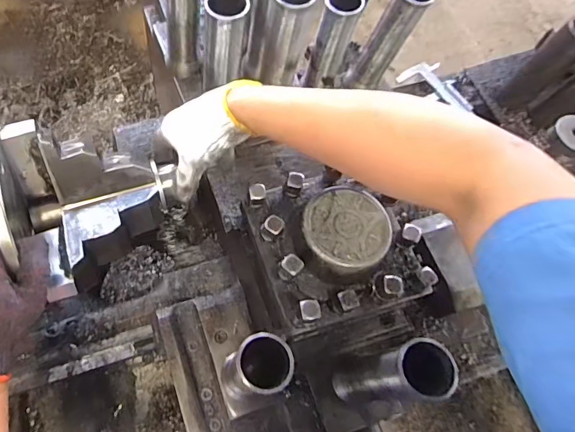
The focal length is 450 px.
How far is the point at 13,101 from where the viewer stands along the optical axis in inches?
58.10

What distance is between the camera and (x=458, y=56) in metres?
2.011

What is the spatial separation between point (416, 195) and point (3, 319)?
36.5 centimetres

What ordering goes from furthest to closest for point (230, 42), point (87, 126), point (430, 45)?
point (430, 45) → point (87, 126) → point (230, 42)

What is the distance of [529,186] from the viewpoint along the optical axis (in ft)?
1.116

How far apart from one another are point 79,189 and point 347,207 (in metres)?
0.278

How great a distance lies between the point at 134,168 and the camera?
0.469m

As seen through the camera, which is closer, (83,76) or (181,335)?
(181,335)

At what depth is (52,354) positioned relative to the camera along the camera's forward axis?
21.41 inches

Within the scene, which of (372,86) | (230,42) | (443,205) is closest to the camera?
(443,205)

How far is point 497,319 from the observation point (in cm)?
30.7

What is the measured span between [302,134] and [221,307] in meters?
0.292

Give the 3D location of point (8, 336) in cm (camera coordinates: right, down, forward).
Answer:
(-25.2, 11.0, 36.7)

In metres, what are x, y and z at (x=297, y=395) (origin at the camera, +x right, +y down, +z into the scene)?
(0.007, 0.220, 0.568)

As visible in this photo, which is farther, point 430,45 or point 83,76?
point 430,45

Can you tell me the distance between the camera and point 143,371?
2.081ft

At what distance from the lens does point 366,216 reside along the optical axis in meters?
0.441

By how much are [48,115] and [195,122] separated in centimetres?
131.2

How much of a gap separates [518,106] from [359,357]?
0.529m

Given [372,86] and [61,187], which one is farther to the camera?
[372,86]

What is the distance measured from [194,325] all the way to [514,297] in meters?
0.398

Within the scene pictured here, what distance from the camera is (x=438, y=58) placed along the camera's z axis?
6.735 feet

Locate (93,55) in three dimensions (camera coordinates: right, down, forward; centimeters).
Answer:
(-79.9, -66.0, 170.2)
